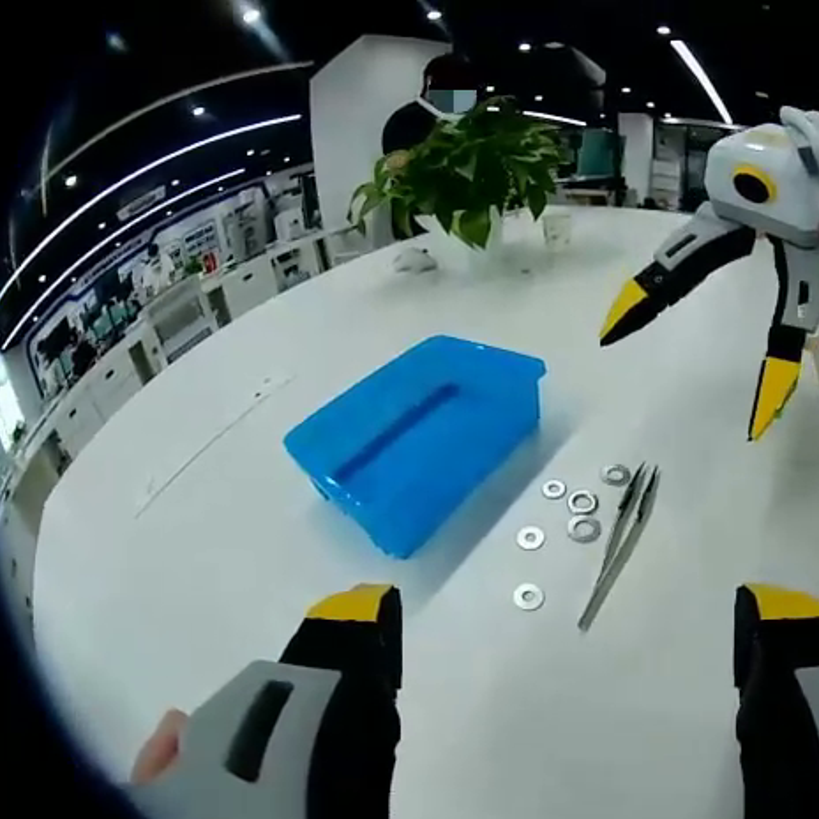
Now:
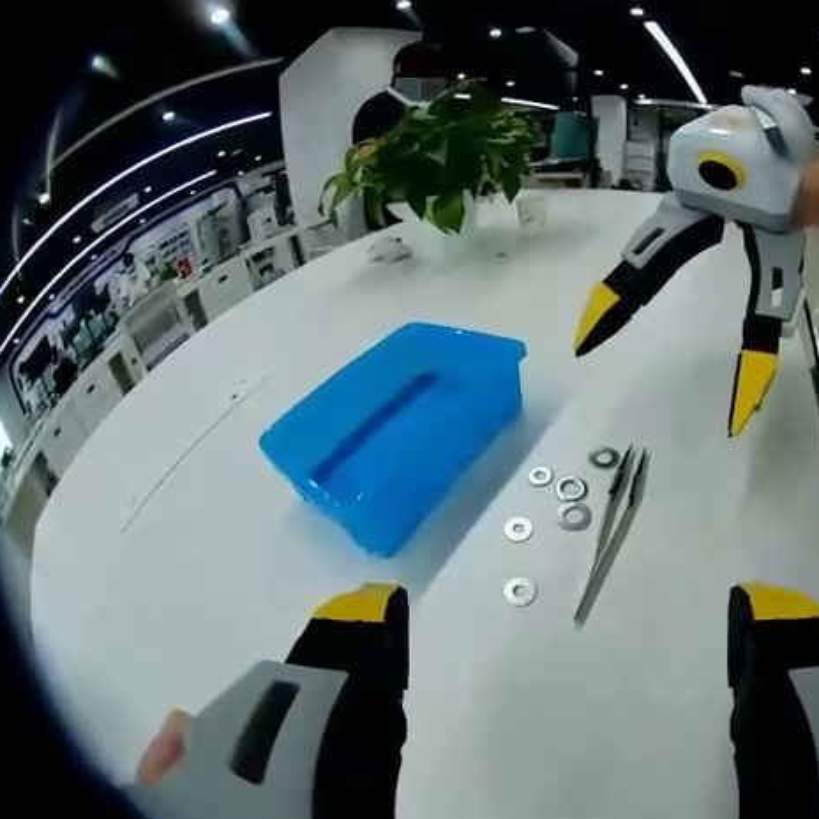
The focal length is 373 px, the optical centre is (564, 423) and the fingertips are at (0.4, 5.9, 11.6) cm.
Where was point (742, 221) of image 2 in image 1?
[772, 235]
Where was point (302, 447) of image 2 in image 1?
[325, 448]
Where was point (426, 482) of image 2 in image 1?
[444, 490]
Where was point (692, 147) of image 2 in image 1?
[728, 160]
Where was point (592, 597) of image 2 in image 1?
[597, 605]
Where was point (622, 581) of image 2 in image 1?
[629, 591]
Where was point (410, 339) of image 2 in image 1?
[433, 352]
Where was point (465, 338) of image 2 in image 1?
[486, 353]
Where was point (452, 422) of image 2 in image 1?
[472, 433]
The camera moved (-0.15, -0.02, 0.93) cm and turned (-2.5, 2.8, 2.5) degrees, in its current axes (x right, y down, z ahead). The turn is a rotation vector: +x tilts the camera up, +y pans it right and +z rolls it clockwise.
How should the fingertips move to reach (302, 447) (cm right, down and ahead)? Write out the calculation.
Match in image 1: (325, 448)
Lens distortion: too large to triangulate
Depth ≈ 21.9 cm
Right of the camera ≈ -18.8 cm
Down from the camera ≈ 1.7 cm
Offset = (right, down, depth) - fingertips = (-18.8, 1.7, 21.9) - (0.4, 5.9, 11.6) = (-19.2, -4.2, 10.3) cm
Would the fingertips close on that exact spot? no
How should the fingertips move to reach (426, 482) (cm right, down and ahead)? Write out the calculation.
Match in image 1: (444, 490)
Lens distortion: small
Without the rotation = (444, 490) rotated by (2.5, -2.8, -2.5) degrees = (427, 480)
Parallax in y = 480 - 482 = -2 px, too small to triangulate
Depth ≈ 19.9 cm
Right of the camera ≈ -7.8 cm
Down from the camera ≈ 3.3 cm
Offset = (right, down, depth) - fingertips = (-7.8, 3.3, 19.9) - (0.4, 5.9, 11.6) = (-8.2, -2.6, 8.3) cm
Would the fingertips close on that exact spot? no
